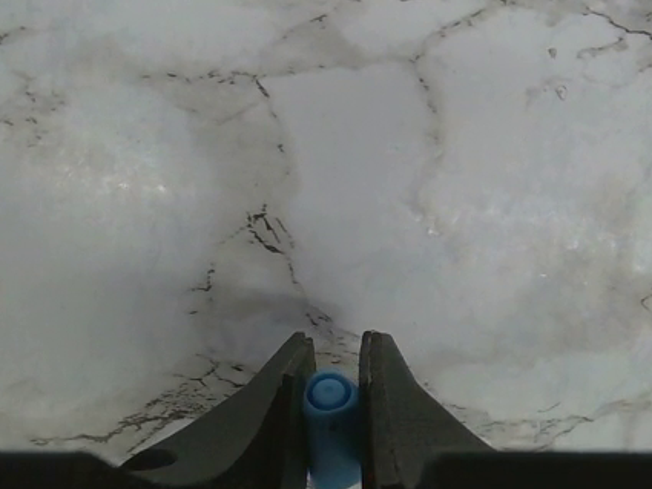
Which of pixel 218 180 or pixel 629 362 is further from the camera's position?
pixel 629 362

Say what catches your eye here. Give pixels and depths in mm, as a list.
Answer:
- small blue pen cap (330, 433): 114 mm

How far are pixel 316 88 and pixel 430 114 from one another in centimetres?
3.1

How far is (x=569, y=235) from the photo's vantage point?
0.559 ft

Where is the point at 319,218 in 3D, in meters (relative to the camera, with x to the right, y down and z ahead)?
(-0.001, -0.007, 0.159)

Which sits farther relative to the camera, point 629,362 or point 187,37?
point 629,362

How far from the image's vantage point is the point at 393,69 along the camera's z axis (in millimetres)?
157

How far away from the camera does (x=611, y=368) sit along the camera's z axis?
0.179m

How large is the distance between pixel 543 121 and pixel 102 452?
14.9 centimetres

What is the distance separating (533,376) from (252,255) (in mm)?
90

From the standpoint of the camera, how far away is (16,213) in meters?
0.148

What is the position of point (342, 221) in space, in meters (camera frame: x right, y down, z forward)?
(0.005, -0.006, 0.160)

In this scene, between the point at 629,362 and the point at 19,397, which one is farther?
the point at 629,362

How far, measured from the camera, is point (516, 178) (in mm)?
166

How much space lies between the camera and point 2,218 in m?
0.148

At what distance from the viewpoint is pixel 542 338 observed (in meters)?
0.173

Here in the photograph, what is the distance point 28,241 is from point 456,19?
0.397 feet

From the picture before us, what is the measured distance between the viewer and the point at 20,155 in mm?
147
